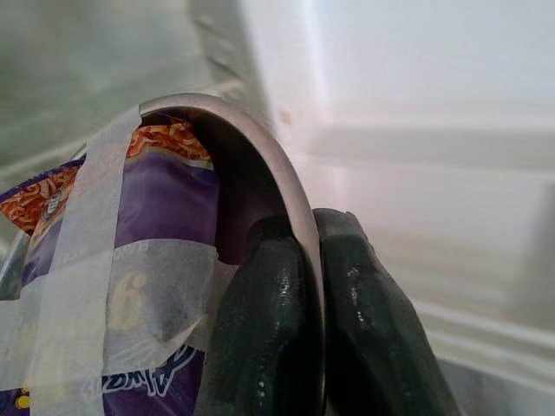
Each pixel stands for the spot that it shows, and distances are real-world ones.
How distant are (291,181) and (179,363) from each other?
0.051 meters

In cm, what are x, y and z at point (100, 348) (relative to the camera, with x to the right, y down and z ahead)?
(-4.4, 3.6, 8.8)

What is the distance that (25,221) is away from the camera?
144 mm

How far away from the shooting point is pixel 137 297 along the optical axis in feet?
0.295

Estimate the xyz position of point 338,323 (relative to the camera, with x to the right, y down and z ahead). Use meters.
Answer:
(0.011, 0.021, 0.062)

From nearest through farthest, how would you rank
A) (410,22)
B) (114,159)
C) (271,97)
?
(114,159), (410,22), (271,97)

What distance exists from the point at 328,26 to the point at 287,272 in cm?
28.4

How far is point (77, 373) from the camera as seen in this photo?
8.9cm

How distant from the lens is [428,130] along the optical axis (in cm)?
31.7

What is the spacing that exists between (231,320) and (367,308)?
0.023m

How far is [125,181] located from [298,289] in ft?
0.248

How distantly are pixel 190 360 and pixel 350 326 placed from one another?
0.148 ft

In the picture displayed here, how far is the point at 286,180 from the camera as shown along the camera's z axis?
0.278 feet

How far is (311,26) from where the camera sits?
0.300m

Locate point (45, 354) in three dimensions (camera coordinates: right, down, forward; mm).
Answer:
(-65, 42, 98)

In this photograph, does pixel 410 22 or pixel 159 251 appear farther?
pixel 410 22

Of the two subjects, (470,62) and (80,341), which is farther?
(470,62)

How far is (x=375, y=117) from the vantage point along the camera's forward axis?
0.336 meters

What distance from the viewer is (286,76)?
12.76 inches

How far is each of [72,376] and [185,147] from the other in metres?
0.074

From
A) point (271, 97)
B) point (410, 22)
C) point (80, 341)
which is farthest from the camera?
point (271, 97)

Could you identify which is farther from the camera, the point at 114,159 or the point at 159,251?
the point at 114,159

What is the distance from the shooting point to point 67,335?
3.75 inches
